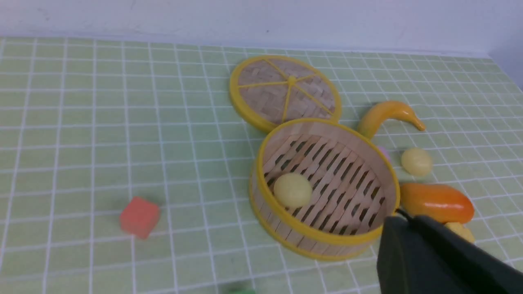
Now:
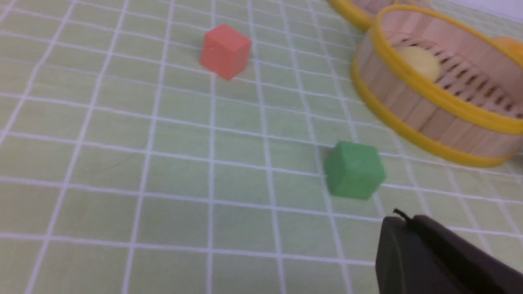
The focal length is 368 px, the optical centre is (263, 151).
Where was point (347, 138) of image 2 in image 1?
[243, 267]
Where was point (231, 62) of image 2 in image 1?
[143, 232]
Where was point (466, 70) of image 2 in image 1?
[346, 157]
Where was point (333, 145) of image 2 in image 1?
[230, 279]
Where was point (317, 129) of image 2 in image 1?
[218, 266]
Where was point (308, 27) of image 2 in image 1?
[213, 144]
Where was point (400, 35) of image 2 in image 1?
[290, 137]
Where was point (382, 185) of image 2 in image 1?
out of view
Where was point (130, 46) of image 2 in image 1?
[63, 232]
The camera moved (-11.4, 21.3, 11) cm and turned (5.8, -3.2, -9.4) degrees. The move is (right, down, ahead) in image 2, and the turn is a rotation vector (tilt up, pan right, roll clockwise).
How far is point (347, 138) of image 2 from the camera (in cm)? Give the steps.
In image 1: (243, 267)
Lens distortion: small
Without the rotation = (243, 267) rotated by (-5.8, 3.2, 9.4) degrees = (241, 306)
Shift in y = 306 - 138 = 168 px
Pixels from centre = 306 - 151 = 155 px
Depth = (focal length × move down - pixels from centre × move ahead) / shift = (368 × 21.3 - 155 × 11) / 168 = (7838.4 - 1705) / 168 = 6133.4 / 168 = 36.5 cm
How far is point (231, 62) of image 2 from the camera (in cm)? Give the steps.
In image 1: (143, 232)
Lens distortion: small
Without the rotation = (143, 232) rotated by (-5.8, 3.2, 9.4) degrees = (148, 251)
Shift in y = 251 - 62 = 189 px
Pixels from centre = 251 - 151 = 100 px
Depth = (focal length × move down - pixels from centre × move ahead) / shift = (368 × 21.3 - 100 × 11) / 189 = (7838.4 - 1100) / 189 = 6738.4 / 189 = 35.7 cm
